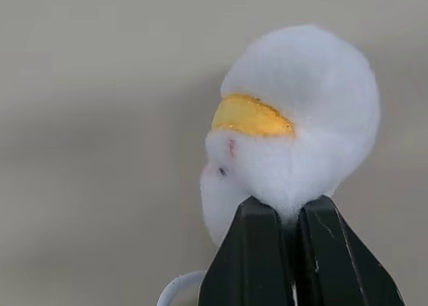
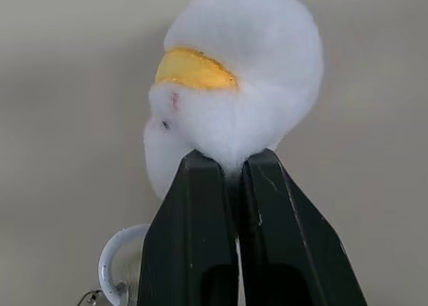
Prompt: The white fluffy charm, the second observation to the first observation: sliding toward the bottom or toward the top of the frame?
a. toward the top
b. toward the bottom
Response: b

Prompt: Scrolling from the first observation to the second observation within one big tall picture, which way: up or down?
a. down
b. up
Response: a

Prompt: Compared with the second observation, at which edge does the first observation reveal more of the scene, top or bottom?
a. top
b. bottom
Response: a

